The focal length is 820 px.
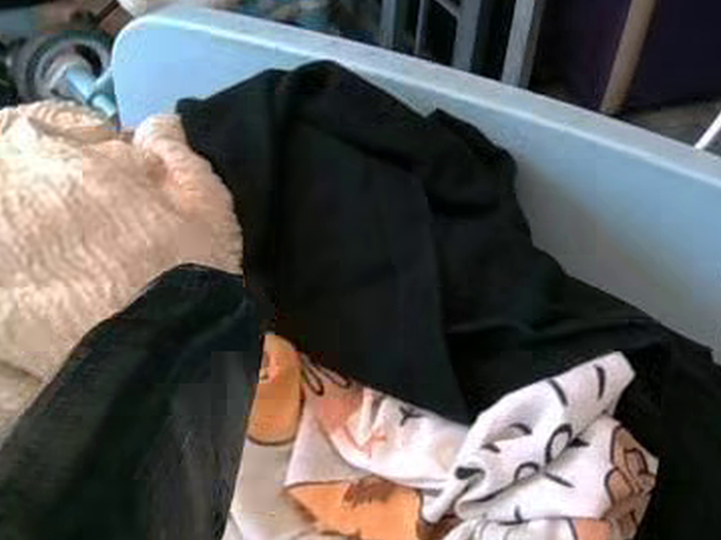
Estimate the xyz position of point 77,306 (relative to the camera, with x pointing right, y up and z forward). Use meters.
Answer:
(-0.086, -0.011, 0.262)

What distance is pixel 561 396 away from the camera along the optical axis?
0.24 meters

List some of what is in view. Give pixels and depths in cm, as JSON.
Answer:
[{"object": "patterned white-and-orange cloth", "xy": [430, 526], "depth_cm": 24.3}]

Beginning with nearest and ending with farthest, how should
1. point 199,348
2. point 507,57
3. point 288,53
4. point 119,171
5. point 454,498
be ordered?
point 199,348 → point 454,498 → point 119,171 → point 288,53 → point 507,57

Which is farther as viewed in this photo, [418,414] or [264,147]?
[264,147]

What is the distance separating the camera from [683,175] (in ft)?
1.12

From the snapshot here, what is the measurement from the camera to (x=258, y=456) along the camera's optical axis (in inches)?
10.74

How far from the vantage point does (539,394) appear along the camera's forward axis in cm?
24.4

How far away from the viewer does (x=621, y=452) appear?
0.24 meters

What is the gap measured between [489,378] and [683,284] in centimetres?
14.8

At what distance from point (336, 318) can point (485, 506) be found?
0.290 feet

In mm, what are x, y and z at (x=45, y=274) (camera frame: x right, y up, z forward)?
(-96, -1, 266)

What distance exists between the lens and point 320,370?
0.29m

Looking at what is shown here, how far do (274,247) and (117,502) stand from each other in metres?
0.25

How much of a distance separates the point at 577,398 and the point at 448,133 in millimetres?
145

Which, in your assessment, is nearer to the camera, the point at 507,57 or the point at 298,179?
the point at 298,179

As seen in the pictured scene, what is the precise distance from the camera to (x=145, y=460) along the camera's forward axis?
70 mm

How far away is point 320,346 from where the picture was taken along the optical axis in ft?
0.96
